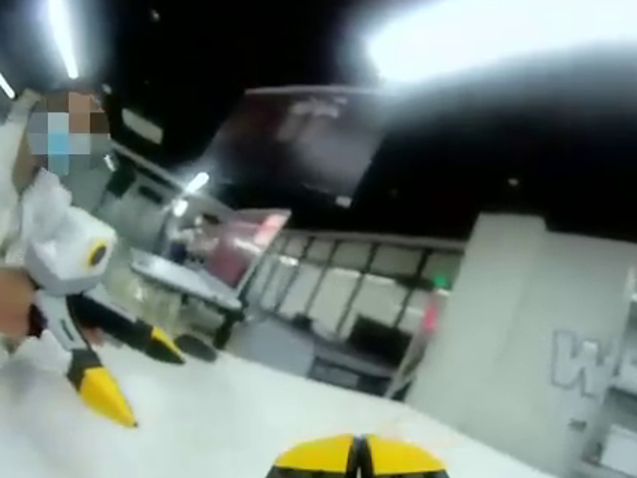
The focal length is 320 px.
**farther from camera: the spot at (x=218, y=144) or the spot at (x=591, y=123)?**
the spot at (x=591, y=123)

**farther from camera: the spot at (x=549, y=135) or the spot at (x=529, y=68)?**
the spot at (x=549, y=135)

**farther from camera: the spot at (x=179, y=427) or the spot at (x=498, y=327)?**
the spot at (x=498, y=327)

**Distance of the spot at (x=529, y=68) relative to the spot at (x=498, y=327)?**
roughly 7.4 feet

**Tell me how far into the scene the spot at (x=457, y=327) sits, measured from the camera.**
roughly 9.3 feet

